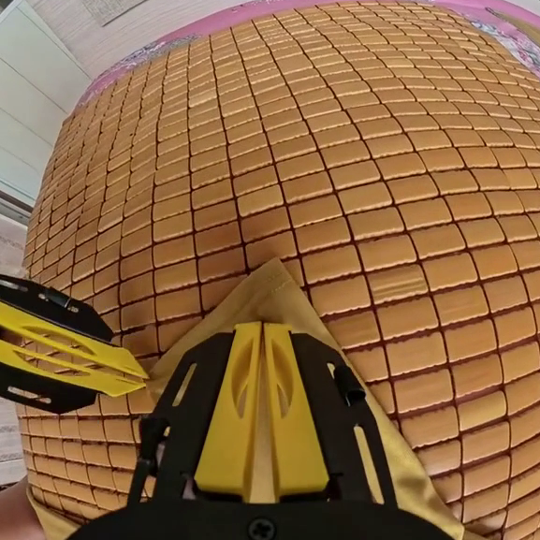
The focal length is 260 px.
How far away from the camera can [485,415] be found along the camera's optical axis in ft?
0.353

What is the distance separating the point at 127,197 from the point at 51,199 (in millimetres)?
181

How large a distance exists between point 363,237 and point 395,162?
7.1 cm

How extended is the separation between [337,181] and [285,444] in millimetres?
172

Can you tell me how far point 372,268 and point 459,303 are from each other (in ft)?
0.193

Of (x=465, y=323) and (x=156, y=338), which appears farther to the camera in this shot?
(x=156, y=338)

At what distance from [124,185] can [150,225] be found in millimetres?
79

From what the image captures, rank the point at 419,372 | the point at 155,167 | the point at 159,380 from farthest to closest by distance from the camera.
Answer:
the point at 155,167 > the point at 159,380 > the point at 419,372

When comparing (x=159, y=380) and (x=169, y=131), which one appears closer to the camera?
(x=159, y=380)

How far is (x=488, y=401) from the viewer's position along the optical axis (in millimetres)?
110

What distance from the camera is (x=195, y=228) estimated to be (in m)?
0.199

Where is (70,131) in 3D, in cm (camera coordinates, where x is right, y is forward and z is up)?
(-34.7, 36.3, 26.8)

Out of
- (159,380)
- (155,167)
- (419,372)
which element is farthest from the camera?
(155,167)

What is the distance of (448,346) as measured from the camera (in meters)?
0.128

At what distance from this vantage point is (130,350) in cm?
17.7

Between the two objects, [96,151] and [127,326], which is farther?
[96,151]

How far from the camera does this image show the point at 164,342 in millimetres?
172

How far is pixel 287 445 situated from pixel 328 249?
0.420 ft

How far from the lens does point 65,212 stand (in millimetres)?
270

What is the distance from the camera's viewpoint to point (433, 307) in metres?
0.138

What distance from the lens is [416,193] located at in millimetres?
167

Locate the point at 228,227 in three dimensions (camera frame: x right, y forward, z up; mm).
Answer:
(-30, 192, 31)

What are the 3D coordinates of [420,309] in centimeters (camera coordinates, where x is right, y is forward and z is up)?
(9.0, 14.0, -2.0)
